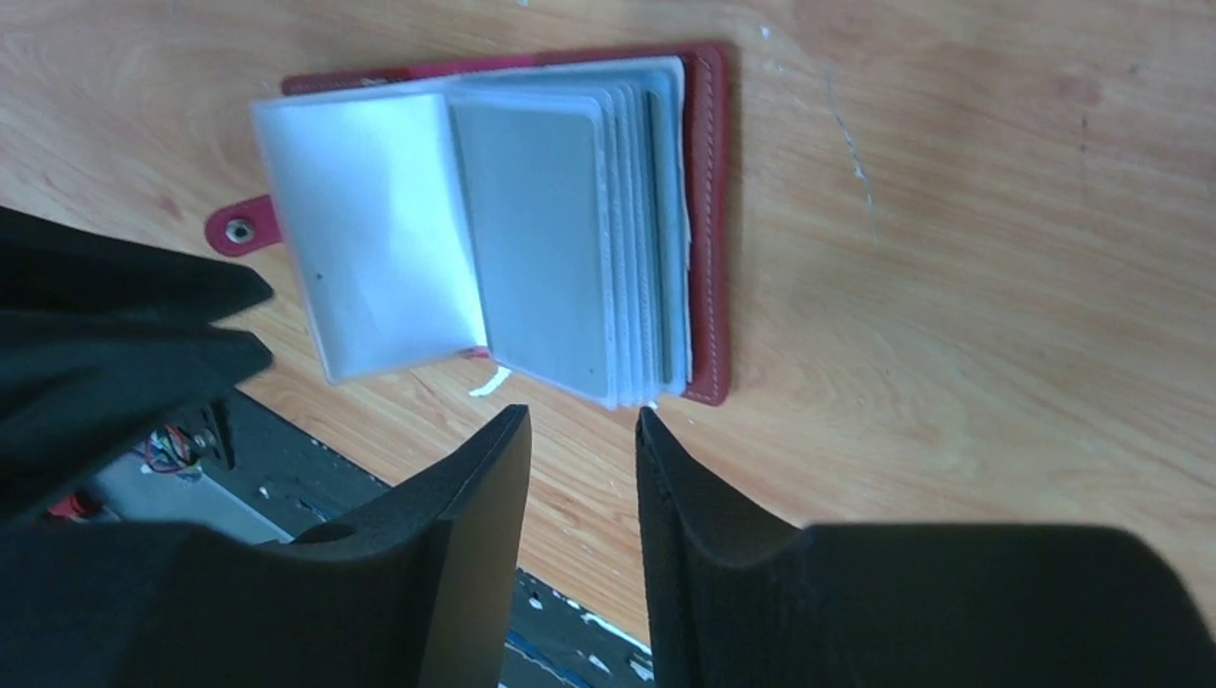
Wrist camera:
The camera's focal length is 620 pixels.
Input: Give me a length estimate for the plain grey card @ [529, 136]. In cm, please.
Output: 9 centimetres
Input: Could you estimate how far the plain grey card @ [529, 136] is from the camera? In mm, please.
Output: 166 millimetres
